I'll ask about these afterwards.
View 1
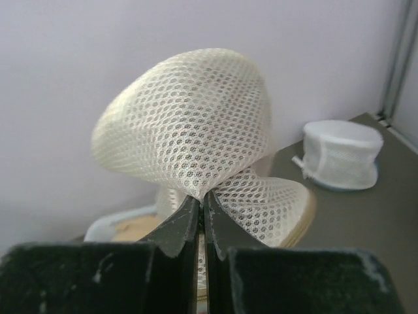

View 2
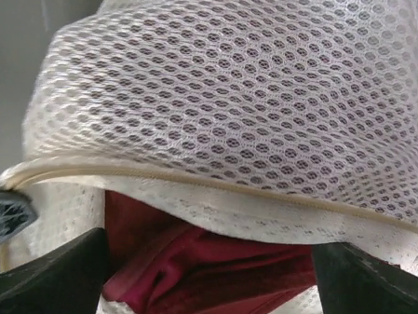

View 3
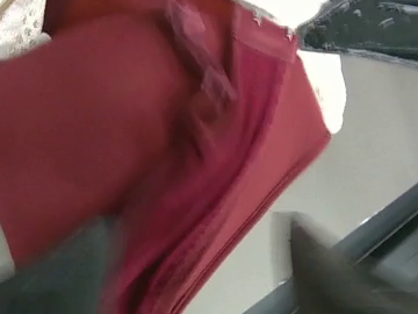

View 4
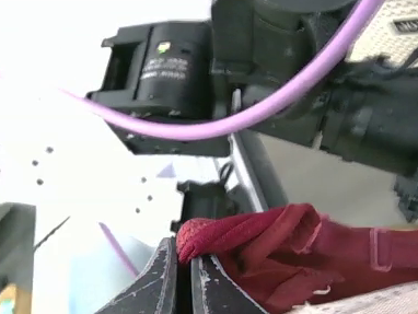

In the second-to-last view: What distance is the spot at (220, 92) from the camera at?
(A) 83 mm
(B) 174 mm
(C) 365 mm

B

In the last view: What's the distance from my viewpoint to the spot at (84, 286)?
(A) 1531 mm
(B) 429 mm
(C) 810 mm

C

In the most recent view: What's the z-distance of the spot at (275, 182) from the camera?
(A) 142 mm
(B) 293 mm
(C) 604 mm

C

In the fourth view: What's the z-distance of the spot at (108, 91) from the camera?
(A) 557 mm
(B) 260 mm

B

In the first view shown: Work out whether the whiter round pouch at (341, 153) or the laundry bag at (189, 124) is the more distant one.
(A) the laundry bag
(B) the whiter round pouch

B

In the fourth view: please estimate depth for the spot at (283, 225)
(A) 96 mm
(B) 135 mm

B

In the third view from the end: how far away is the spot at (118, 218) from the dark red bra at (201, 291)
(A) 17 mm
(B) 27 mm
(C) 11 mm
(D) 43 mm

D

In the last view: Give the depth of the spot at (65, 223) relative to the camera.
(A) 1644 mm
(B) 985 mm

B

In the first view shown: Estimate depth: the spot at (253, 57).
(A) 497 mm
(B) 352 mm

A

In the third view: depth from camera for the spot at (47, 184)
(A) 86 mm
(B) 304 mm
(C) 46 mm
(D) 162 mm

D

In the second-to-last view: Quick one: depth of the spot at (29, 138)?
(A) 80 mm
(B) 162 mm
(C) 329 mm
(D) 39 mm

B

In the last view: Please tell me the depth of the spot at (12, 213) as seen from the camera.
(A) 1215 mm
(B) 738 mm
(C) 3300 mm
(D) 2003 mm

C

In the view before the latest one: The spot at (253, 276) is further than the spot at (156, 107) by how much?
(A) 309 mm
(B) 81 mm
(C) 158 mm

C

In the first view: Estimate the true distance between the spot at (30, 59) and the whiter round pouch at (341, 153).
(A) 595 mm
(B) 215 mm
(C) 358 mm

A

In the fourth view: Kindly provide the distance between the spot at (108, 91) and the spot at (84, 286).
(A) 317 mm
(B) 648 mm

B

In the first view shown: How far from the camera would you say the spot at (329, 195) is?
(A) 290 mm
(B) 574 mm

B

